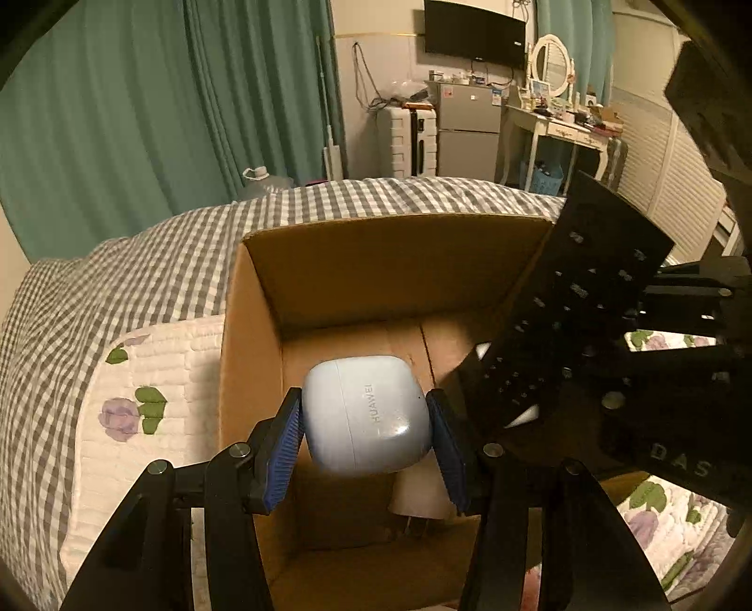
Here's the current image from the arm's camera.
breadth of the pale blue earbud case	2 inches
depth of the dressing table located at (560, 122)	46 inches
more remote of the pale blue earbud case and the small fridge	the small fridge
